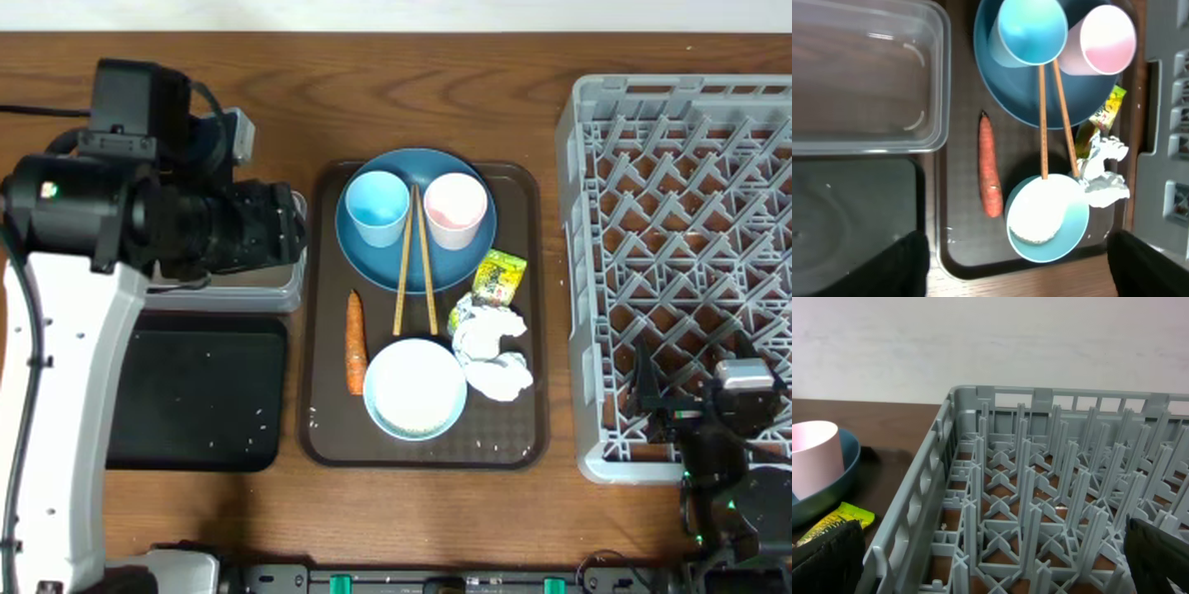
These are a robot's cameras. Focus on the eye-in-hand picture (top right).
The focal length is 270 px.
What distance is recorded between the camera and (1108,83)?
1.154 feet

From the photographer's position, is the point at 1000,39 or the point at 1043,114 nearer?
the point at 1000,39

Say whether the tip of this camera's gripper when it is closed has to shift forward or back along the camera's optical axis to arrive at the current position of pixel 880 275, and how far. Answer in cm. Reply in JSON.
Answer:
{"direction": "back", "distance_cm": 2.8}

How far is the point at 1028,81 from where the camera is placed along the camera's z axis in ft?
1.193

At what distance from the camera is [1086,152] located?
1.128ft

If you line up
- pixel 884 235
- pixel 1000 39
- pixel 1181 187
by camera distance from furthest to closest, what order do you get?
pixel 1181 187, pixel 884 235, pixel 1000 39

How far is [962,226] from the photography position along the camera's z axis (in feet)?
1.197

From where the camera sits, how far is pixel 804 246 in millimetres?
319

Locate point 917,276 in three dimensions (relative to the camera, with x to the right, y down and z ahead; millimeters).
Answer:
(-23, 41, 88)

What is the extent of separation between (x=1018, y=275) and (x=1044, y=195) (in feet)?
0.426

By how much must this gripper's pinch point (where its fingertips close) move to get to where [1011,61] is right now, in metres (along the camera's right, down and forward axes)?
(0.015, -0.132, 0.210)

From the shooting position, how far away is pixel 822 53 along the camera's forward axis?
1.000 ft

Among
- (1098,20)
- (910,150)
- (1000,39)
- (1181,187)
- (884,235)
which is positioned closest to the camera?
(910,150)

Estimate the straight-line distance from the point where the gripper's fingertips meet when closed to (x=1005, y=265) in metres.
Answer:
0.324

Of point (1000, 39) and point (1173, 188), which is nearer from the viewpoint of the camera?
point (1000, 39)

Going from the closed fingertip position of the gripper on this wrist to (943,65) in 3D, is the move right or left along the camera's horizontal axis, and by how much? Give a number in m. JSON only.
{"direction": "left", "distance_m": 0.049}

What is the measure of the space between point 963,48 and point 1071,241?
11.61 inches

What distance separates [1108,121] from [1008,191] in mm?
186

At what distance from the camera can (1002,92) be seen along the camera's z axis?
1.142 feet

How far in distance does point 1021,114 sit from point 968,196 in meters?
0.129

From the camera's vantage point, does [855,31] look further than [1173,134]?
No

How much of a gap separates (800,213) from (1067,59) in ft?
1.166

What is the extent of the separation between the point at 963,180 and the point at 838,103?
0.169m

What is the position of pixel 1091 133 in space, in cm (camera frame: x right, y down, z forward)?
(13.5, -2.0, 34.8)

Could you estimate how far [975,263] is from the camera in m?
0.376

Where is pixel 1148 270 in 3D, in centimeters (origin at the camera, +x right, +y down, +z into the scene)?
(4.0, 3.1, 6.4)

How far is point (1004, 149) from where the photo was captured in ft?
1.210
